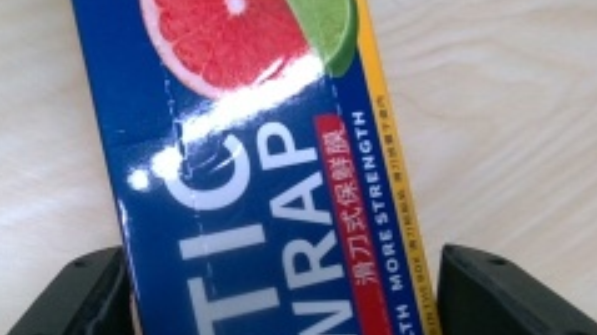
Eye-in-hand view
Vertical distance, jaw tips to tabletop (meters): 0.027
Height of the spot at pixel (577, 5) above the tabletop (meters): 0.000
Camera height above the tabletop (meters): 0.135
